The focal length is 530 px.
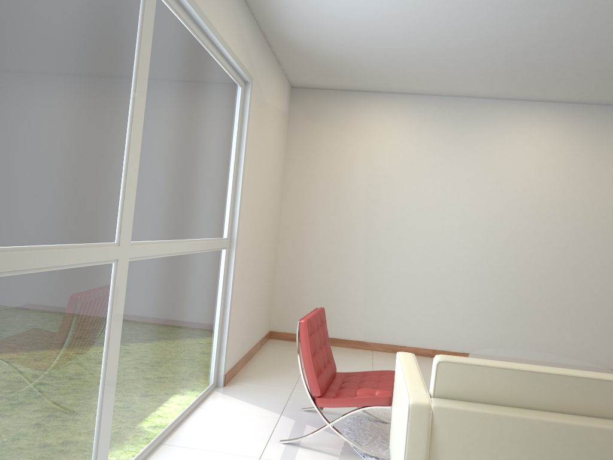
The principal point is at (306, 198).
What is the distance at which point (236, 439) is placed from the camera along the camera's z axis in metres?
3.48

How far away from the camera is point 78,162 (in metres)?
2.17

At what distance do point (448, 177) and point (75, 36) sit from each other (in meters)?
5.15

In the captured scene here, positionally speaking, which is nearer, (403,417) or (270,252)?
(403,417)

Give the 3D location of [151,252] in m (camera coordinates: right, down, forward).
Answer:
(-0.86, 0.30, 2.94)

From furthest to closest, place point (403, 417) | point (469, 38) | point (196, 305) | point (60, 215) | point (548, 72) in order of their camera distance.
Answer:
point (548, 72) → point (469, 38) → point (196, 305) → point (403, 417) → point (60, 215)

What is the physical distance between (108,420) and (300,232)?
4.21 metres

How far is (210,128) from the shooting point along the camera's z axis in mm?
3842

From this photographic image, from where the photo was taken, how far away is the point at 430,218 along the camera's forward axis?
6.48m

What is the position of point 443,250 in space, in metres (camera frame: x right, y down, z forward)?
(1.67, 0.63, 6.43)

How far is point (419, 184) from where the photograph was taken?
6.52 m

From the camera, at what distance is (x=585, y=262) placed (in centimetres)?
623

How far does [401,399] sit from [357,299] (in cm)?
399

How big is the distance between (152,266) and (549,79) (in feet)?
15.1

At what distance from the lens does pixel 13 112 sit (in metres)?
1.76

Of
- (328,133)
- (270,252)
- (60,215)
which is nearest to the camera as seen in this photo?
(60,215)

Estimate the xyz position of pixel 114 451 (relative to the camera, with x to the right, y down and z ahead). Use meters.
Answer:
(-0.98, 1.30, 2.72)

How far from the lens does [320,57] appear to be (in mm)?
5525

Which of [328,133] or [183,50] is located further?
[328,133]

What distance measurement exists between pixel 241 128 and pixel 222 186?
0.65m

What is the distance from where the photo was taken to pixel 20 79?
1784mm

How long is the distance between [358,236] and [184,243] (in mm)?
3424

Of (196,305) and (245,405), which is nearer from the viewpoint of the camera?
(196,305)
